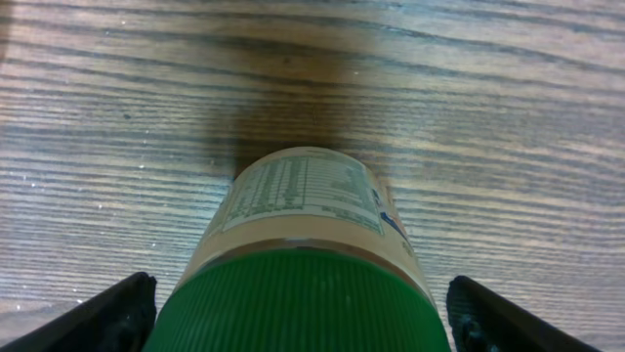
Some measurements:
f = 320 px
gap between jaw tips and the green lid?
4.1 cm

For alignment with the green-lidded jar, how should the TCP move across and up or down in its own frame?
left by 0.1 cm, up by 2.9 cm

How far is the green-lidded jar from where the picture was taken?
5.9 cm

